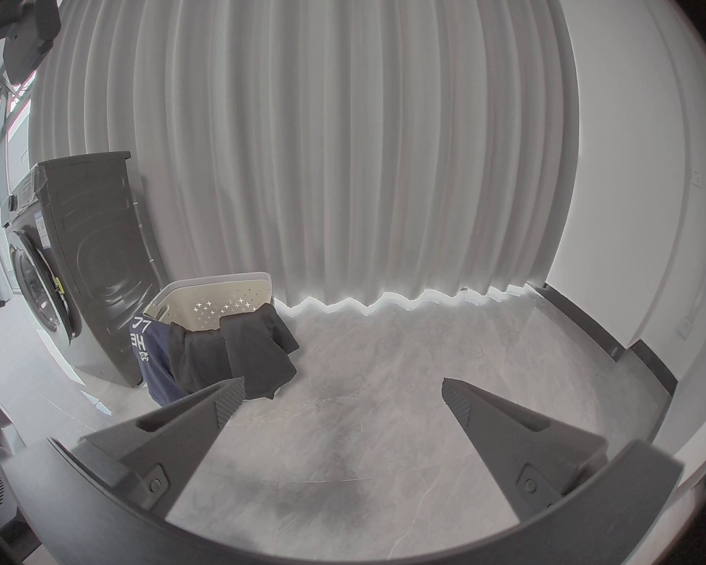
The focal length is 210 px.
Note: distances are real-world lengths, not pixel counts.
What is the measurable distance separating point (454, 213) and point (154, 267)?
138.2cm

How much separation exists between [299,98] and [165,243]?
884 mm

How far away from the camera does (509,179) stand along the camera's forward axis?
2.746 feet

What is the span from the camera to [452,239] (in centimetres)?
100.3

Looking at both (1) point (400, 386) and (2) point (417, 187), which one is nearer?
(1) point (400, 386)

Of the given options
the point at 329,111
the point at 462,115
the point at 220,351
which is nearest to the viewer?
the point at 220,351

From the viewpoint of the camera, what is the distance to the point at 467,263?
1.074m

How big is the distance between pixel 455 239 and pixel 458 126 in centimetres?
53.1

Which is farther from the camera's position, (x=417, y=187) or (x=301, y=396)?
(x=417, y=187)

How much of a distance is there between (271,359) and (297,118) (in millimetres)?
831

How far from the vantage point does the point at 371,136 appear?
2.355ft

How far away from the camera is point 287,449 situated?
0.495 meters

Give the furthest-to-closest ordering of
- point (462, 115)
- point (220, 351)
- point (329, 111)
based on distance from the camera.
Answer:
point (462, 115) → point (329, 111) → point (220, 351)

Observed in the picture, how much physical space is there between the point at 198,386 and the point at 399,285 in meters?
0.966

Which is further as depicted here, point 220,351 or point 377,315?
point 377,315

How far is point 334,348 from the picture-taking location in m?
0.857

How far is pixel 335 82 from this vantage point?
594mm

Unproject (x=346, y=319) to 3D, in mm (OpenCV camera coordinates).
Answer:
(-33, 177, 1019)

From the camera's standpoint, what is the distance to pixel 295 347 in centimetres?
58.9

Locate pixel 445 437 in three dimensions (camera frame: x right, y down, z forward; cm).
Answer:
(27.9, 46.2, 53.3)

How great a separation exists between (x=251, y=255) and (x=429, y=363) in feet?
2.856

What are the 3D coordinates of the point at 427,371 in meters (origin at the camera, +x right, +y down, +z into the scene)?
(0.284, 0.335, 0.760)

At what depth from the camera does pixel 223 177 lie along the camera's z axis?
29.44 inches
